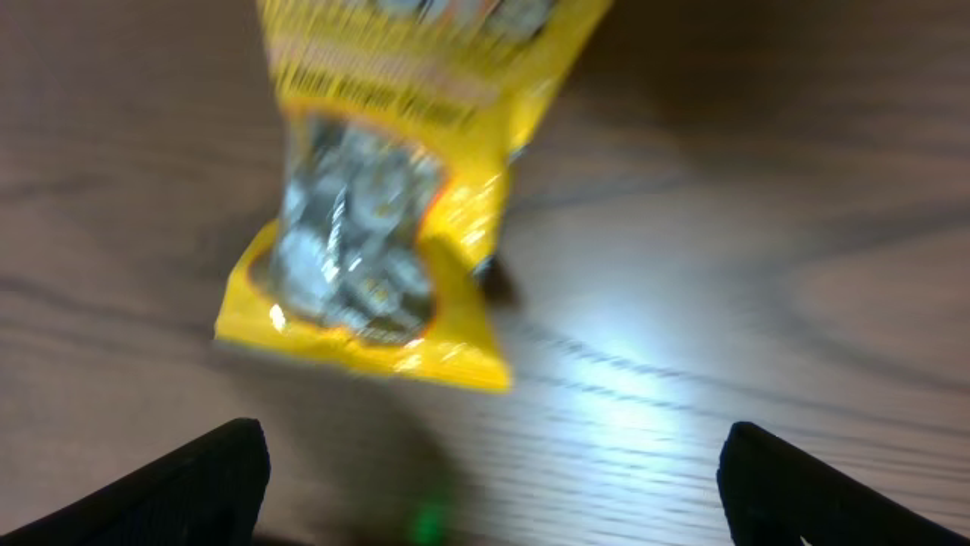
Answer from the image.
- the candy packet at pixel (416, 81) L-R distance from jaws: left: 0.02 m
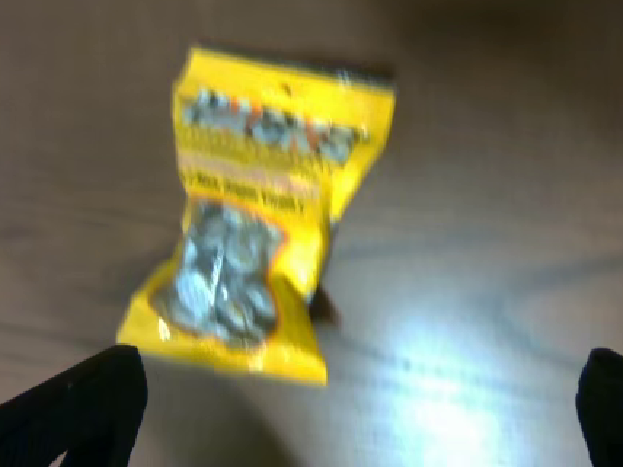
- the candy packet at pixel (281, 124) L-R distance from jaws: left: 0.04 m
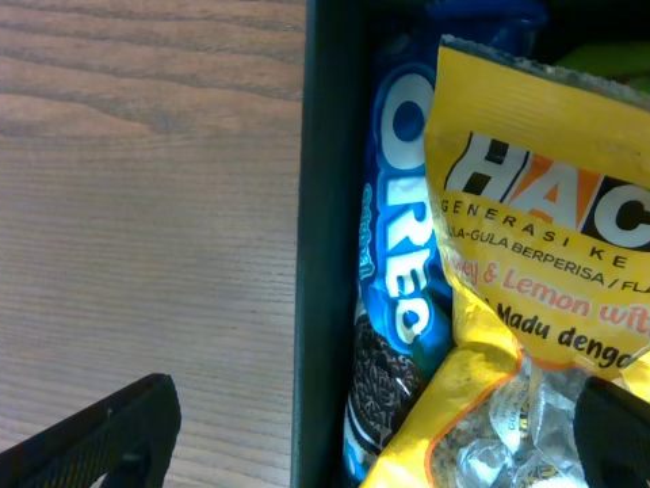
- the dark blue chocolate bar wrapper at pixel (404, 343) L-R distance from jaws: right: 0.01 m
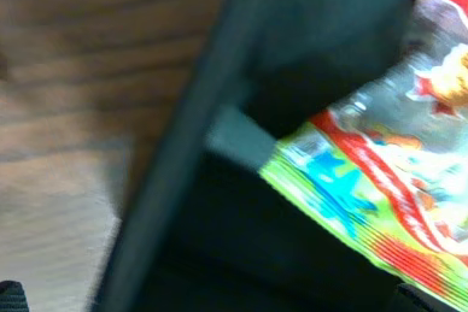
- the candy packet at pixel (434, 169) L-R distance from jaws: right: 0.09 m
